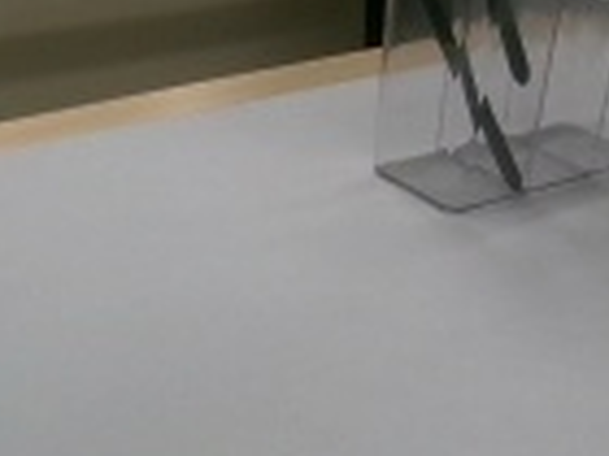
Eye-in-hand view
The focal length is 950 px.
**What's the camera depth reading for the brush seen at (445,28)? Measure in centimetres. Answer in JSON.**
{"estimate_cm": 39.2}

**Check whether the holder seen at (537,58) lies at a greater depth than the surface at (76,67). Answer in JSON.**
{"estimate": false}

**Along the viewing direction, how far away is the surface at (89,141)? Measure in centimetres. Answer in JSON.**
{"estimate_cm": 47.3}

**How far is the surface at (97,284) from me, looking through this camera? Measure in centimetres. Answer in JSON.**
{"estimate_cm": 34.7}

